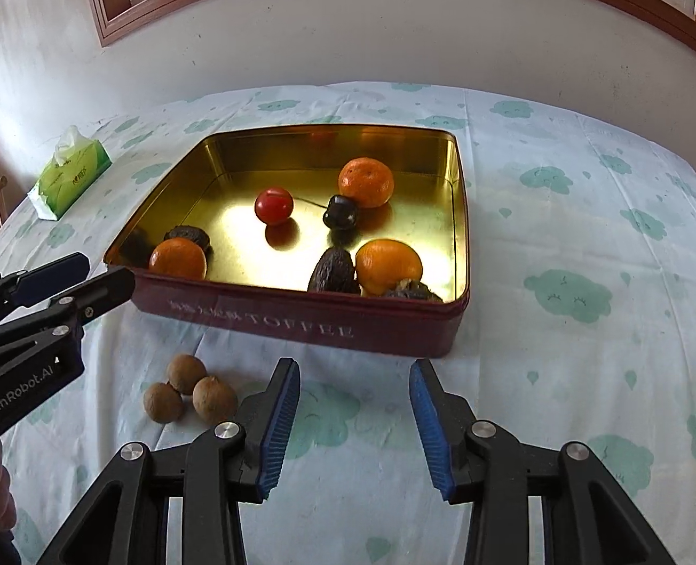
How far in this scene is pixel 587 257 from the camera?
20.8 centimetres

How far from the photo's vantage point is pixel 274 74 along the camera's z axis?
58.7cm

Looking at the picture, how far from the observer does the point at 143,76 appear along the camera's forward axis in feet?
2.09

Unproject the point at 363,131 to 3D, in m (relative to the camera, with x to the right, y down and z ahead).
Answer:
(0.013, -0.129, 0.261)

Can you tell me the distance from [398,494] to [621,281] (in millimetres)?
222

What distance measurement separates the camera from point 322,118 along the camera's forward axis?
0.38 metres

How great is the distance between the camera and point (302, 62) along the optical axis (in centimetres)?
55.4

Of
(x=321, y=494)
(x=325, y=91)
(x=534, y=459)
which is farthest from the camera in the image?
(x=325, y=91)

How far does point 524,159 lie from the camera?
29.6 centimetres

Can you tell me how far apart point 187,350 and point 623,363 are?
0.29 m

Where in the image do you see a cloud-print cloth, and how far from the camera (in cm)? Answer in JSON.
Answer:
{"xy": [595, 219], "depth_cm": 23.4}

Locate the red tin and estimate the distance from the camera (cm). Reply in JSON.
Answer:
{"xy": [301, 316], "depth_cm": 16.5}

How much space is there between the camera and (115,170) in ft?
1.27

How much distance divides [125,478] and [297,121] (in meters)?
0.42

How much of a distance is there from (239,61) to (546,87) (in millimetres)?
631

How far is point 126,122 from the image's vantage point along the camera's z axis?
0.54 metres

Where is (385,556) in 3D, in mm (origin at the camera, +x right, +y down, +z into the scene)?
(17, 127, 112)

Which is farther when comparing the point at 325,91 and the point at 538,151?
the point at 325,91

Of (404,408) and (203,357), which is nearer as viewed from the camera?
(404,408)
